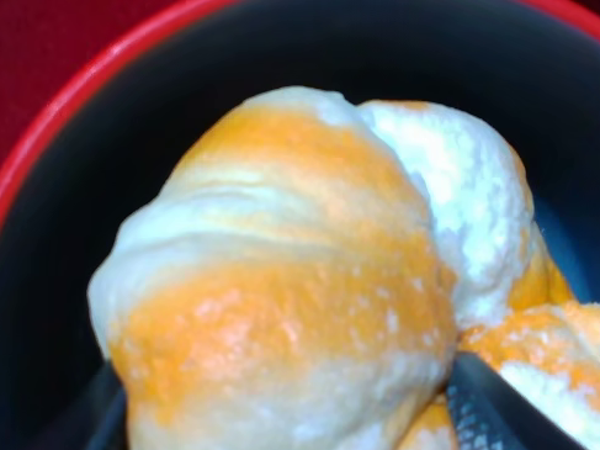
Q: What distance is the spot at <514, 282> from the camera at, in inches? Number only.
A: 4.8
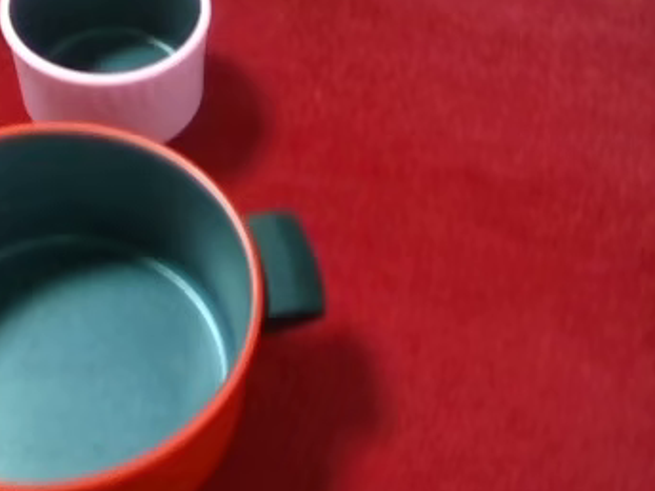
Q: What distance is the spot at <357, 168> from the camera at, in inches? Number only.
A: 20.1
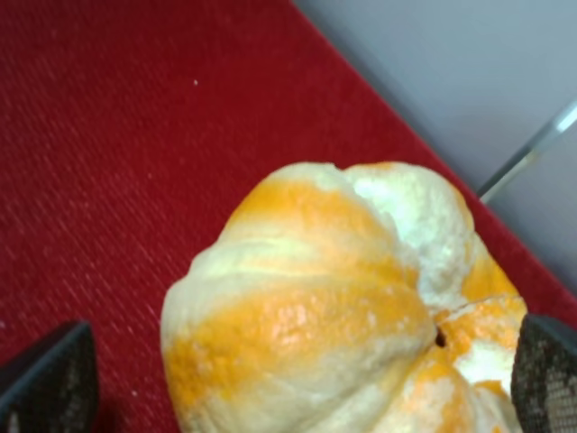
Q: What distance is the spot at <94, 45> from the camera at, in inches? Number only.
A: 7.5
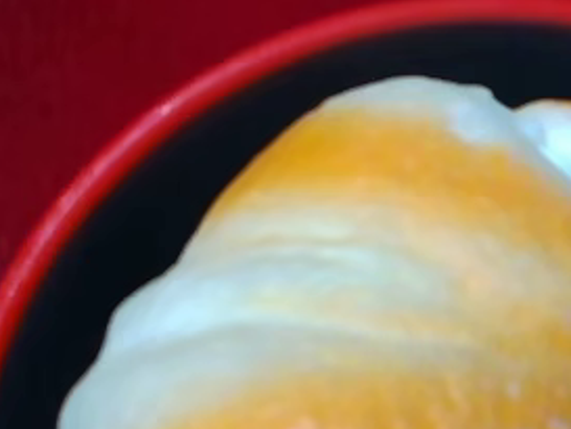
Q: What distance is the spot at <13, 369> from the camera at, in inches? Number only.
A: 6.5
